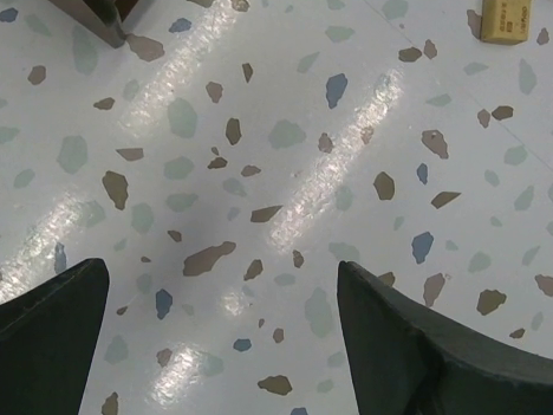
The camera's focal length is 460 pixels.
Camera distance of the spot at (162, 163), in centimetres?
23.7 cm.
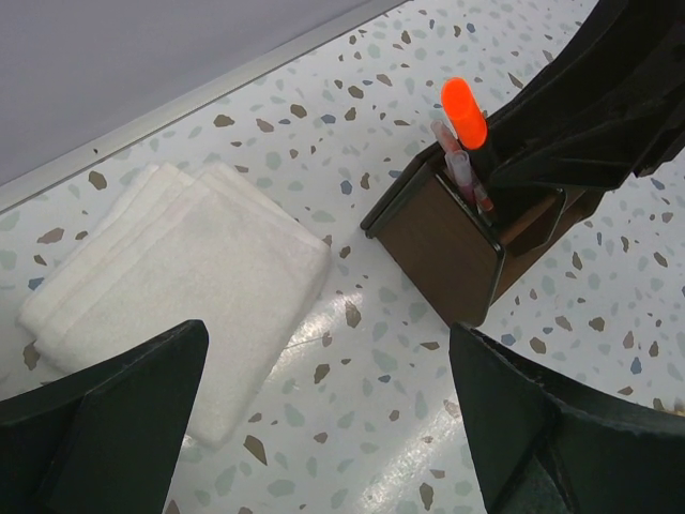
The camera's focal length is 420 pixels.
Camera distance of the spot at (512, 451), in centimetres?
9.3 cm.
